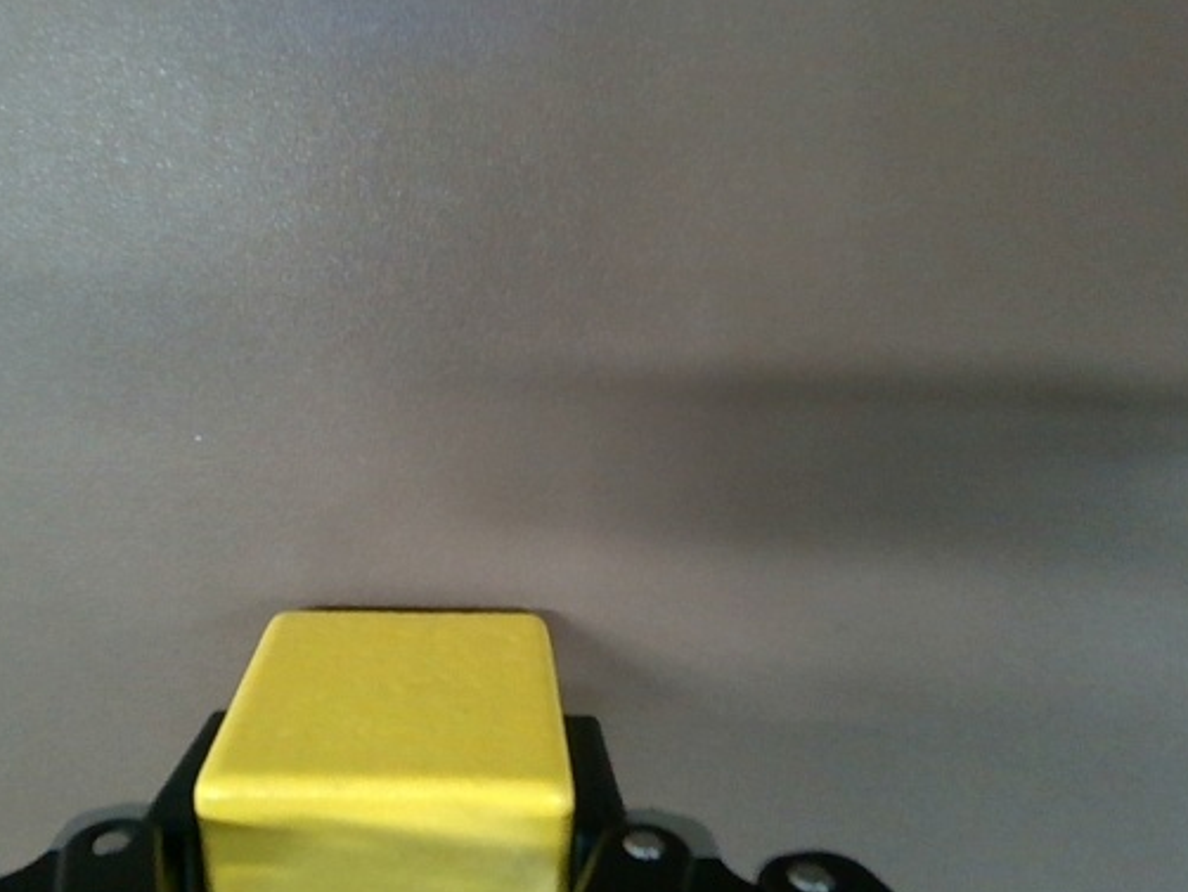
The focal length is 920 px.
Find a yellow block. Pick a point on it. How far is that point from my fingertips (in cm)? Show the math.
Where the fingertips would meet: at (409, 767), depth ~ 16.4 cm
Yellow block: at (386, 786), depth ~ 11.9 cm
Ahead = object depth - fingertip depth = 11.9 - 16.4 = -4.5 cm
Right of the fingertips ~ 0.0 cm
Down from the fingertips ~ -1.4 cm
Straight-line distance = sqrt(ahead**2 + right**2 + down**2) = sqrt((-4.5)**2 + 0.0**2 + (-1.4)**2) = 4.7 cm
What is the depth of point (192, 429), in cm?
16.7
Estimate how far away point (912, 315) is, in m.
0.160
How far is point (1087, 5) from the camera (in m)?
0.152
